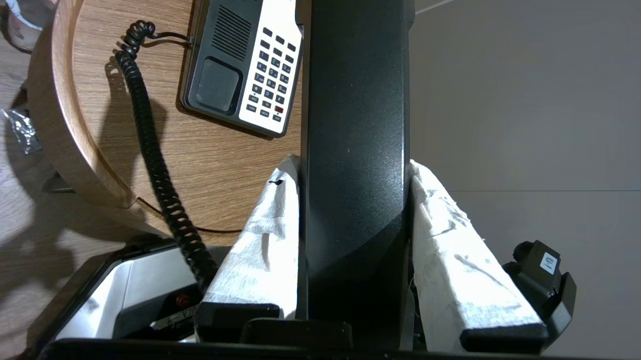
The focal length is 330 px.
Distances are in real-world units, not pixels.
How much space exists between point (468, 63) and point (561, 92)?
21.8cm

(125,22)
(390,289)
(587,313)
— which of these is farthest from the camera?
(587,313)

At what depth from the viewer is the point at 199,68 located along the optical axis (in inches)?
14.65

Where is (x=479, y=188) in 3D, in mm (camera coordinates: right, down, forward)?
(381, 10, 785)

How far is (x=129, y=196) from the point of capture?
0.335 metres

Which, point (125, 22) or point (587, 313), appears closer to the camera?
point (125, 22)

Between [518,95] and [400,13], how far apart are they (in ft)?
2.499

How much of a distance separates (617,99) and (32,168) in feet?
4.088

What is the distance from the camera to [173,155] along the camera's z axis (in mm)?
397

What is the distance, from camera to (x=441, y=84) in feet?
2.793

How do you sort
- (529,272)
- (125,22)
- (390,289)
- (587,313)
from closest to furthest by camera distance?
1. (390,289)
2. (529,272)
3. (125,22)
4. (587,313)

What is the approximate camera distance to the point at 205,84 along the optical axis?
0.383 meters

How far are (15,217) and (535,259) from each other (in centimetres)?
96.2

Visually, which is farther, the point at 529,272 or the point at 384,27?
the point at 529,272

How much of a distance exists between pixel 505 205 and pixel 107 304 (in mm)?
869

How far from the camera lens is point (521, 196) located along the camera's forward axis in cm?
72.9

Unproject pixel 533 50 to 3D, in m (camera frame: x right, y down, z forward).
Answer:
(0.473, -0.301, 0.723)

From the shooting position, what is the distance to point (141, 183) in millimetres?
351

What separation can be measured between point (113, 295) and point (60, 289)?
259 mm

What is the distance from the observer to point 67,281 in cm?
77.4

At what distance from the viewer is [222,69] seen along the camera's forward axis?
1.293 ft

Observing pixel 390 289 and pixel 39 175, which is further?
pixel 39 175

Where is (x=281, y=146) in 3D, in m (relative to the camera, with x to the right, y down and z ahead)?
(-0.069, -0.062, 0.540)
